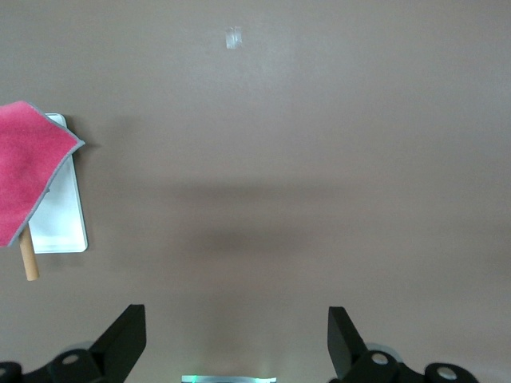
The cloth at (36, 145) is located 43 centimetres from the end effector's fingertips.
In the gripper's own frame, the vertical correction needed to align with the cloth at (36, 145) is 11 centimetres up.
